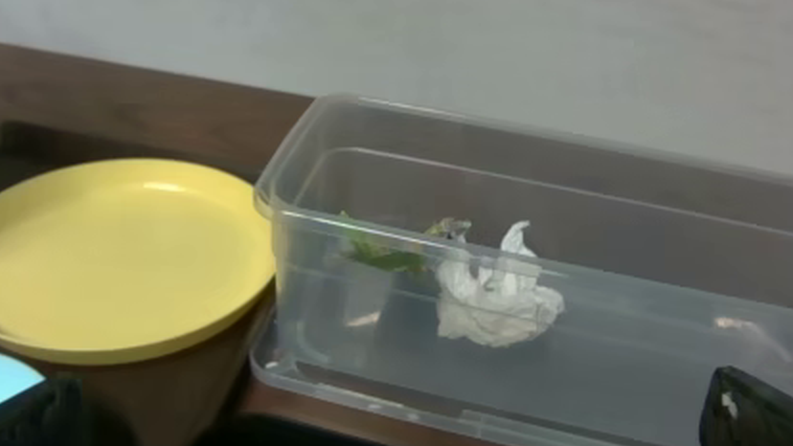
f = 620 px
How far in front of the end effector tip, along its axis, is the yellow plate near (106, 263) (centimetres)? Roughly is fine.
24 cm
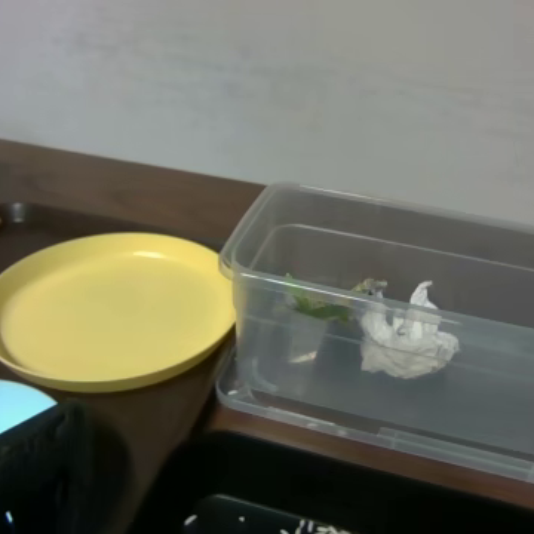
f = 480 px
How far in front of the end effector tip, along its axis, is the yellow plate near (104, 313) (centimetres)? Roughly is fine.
24 cm
